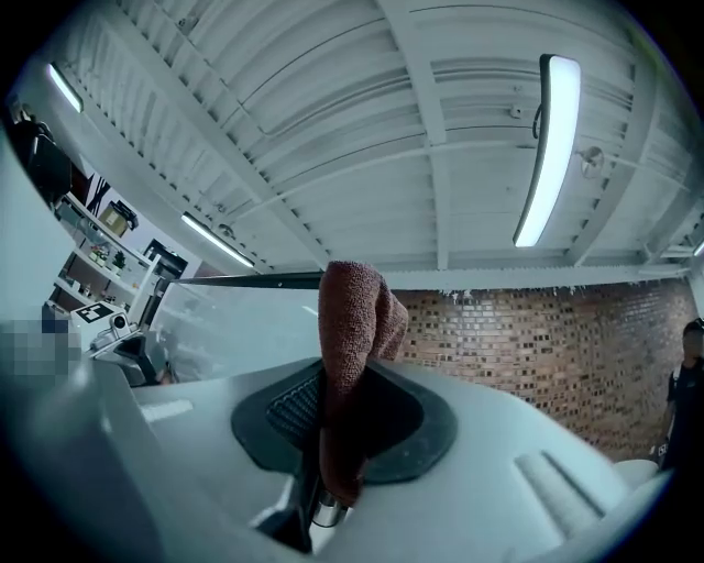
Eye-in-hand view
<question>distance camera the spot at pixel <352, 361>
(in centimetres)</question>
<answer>Depth: 9 centimeters.</answer>
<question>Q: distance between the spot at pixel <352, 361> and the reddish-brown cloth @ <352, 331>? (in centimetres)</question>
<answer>About 2 centimeters.</answer>
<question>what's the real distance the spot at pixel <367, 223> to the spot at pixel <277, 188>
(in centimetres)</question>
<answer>95 centimeters or so.</answer>
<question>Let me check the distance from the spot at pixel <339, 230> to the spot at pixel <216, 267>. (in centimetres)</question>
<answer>About 252 centimeters, straight-line.</answer>
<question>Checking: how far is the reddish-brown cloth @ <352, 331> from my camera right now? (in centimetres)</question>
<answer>The depth is 10 centimeters.</answer>
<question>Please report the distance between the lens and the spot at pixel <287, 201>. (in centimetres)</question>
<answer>About 157 centimeters.</answer>
